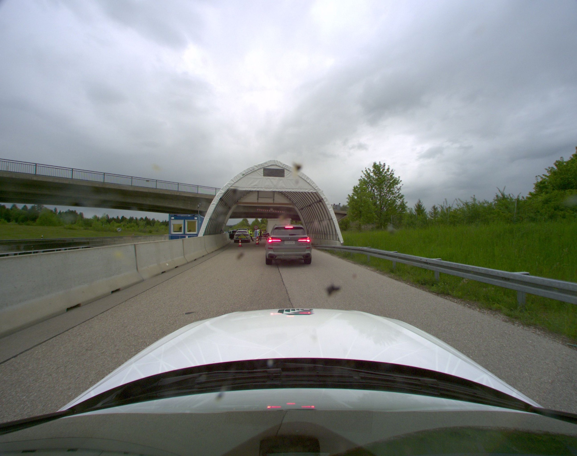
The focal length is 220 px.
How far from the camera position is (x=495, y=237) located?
8220 millimetres

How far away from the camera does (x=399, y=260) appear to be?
715 cm

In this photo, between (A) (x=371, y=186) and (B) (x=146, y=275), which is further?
(A) (x=371, y=186)

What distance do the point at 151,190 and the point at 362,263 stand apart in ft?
90.4

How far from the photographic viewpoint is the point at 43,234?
55.6 metres

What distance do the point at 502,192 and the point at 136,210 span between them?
4632cm

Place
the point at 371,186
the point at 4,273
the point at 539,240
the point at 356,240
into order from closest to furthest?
1. the point at 4,273
2. the point at 539,240
3. the point at 356,240
4. the point at 371,186

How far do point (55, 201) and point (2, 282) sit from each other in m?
35.4

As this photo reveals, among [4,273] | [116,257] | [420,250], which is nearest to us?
[4,273]

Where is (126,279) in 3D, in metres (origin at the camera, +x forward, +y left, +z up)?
(6.01, 4.63, -1.45)

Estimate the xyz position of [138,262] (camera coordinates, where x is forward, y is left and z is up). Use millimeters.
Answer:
(6715, 4796, -1104)

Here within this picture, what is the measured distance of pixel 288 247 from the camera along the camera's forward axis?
8.67 metres

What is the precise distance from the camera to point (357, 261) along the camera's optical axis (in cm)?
1039

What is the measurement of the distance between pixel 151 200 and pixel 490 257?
109ft

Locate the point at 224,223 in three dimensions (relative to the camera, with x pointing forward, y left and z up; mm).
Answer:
(25207, 7994, 341)

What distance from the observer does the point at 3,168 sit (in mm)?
20103

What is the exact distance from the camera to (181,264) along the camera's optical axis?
9425mm

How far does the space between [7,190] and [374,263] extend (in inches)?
1359

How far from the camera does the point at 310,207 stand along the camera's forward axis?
874 inches

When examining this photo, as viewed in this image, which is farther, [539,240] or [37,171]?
[37,171]

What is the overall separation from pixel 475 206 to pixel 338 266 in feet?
38.9

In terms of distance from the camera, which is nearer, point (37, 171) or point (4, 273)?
point (4, 273)

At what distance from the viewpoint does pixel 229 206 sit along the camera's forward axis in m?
22.7
